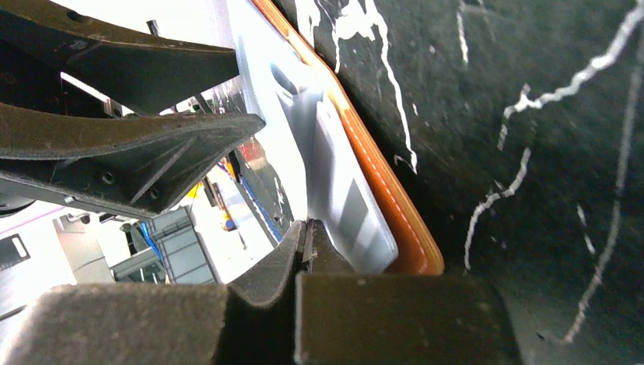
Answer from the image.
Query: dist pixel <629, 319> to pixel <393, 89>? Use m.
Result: I get 0.07 m.
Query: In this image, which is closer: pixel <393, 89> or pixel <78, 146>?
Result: Looks like pixel <393, 89>.
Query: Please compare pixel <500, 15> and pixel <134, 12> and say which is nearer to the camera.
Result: Pixel <500, 15> is closer to the camera.
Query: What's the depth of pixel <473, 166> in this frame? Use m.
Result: About 0.08 m from the camera.
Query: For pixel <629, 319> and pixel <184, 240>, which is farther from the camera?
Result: Looks like pixel <184, 240>.
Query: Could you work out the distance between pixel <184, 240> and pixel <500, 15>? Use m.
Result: approx 3.21 m
